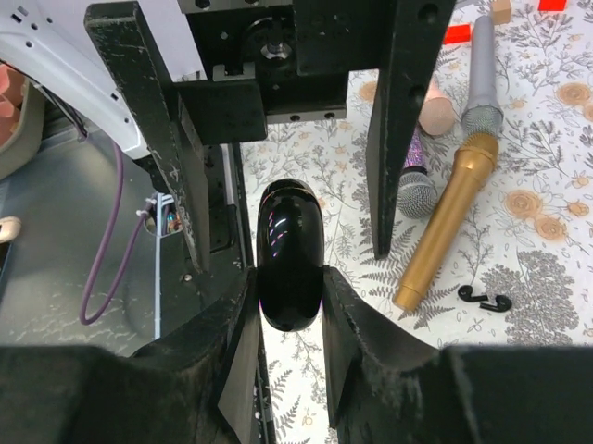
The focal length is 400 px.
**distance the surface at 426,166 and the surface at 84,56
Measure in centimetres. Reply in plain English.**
The Euclidean distance from the surface at 426,166 to the surface at 84,56 measures 42.1 centimetres.

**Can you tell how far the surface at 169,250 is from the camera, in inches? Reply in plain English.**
In camera coordinates, the surface at 169,250 has a depth of 22.9 inches.

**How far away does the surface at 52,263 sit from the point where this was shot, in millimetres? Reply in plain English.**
The surface at 52,263 sits 639 millimetres from the camera.

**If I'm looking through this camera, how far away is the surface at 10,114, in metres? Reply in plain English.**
The surface at 10,114 has a depth from the camera of 0.783 metres.

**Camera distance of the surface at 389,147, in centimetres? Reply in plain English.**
Relative to the camera, the surface at 389,147 sits at a depth of 18.0 centimetres.

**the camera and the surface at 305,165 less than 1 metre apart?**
yes

